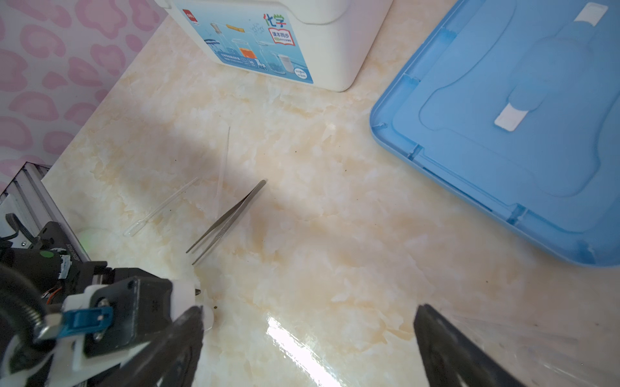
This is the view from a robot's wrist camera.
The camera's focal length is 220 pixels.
forward end effector travel left to the white bin located at x=298, y=41 (mm) = 222
vertical error from the tool axis to the blue lid located at x=498, y=109, wrist view (mm; use signs: + is down) = -60
the white bin located at x=298, y=41 in-plane gripper correction (mm; positive means left and down) = 8, -121
the metal tweezers located at x=233, y=213 separation from fingertips (mm) = 226
